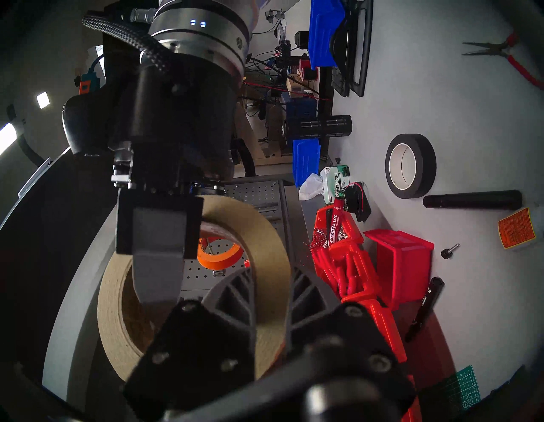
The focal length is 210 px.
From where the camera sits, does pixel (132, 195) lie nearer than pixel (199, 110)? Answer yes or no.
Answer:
Yes
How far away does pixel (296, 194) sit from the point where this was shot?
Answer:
31.9 inches
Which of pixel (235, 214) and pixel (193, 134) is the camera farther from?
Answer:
Pixel (235, 214)
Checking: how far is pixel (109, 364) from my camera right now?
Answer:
15.1 inches
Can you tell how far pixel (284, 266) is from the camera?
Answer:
4.4 inches
